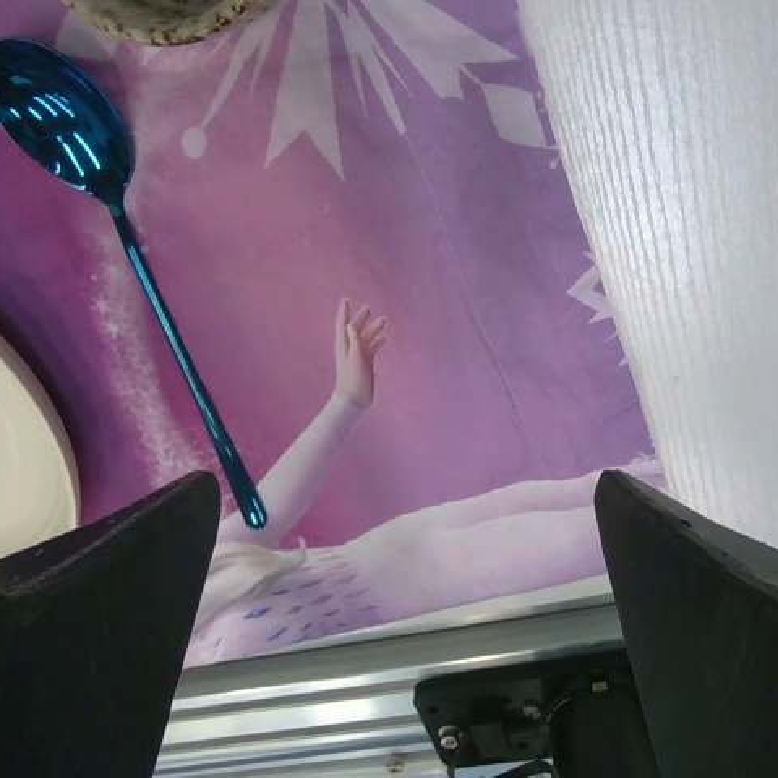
Report fingertip-to-spoon @ 38,93 range. Roughly is fine. Approximately 167 mm
